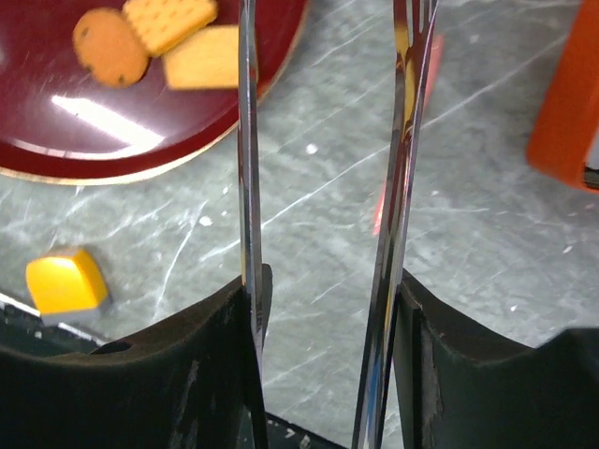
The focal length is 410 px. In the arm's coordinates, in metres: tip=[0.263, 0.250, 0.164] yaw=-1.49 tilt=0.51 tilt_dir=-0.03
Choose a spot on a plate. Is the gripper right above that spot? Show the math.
Plate: at (61, 130)
Going straight down, the gripper lands at: (325, 172)
Offset right in the image ≈ -0.173 m
Offset up in the image ≈ 0.034 m
Image right, in the arm's axes = (cos(yaw), sin(yaw)) = (cos(-1.49), sin(-1.49)) = (0.081, -0.997)
Image up, in the arm's axes = (-sin(yaw), cos(yaw)) = (0.997, 0.081)
Move = offset right × image right + offset up × image up = -0.173 × (0.081, -0.997) + 0.034 × (0.997, 0.081) = (0.020, 0.175) m
New position = tip + move = (0.263, 0.250) + (0.020, 0.175) = (0.283, 0.425) m
Length of the move = √(0.020² + 0.175²) = 0.176 m
Lined up (within 0.02 m)? 0.176 ≥ 0.02, so no
